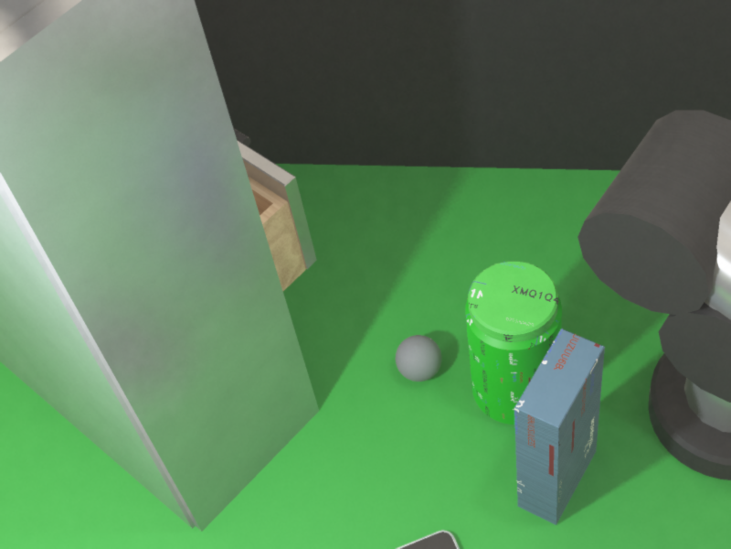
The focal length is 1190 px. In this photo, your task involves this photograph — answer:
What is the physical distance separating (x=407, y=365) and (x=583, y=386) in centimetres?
22.5

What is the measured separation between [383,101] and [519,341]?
33.7cm

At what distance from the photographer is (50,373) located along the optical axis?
0.999 m

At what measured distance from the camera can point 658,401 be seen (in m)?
1.023

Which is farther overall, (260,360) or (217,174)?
(260,360)

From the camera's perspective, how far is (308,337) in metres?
1.147

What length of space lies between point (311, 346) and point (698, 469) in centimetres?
37.3

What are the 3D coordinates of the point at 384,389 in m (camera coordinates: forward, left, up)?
(1.103, -0.017, -0.107)

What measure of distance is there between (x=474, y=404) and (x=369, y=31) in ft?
1.179

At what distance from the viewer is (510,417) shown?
1.049m

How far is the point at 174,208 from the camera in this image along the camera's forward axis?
784 mm

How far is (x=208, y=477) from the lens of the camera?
1.001 meters

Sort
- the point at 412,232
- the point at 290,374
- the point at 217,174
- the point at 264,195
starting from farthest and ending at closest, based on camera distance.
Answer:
1. the point at 412,232
2. the point at 290,374
3. the point at 264,195
4. the point at 217,174

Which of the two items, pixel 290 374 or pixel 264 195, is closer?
pixel 264 195

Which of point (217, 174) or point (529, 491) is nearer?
point (217, 174)

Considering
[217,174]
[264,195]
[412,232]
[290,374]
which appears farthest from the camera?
[412,232]

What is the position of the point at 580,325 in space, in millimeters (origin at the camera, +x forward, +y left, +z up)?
(1118, -203, -48)

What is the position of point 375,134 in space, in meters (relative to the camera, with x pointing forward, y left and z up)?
(1.224, -0.010, 0.145)

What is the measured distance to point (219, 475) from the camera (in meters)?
1.014

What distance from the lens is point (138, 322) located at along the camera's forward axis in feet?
2.680

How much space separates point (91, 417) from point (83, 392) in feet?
0.215

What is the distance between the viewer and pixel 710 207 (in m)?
0.833

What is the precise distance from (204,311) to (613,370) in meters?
0.411
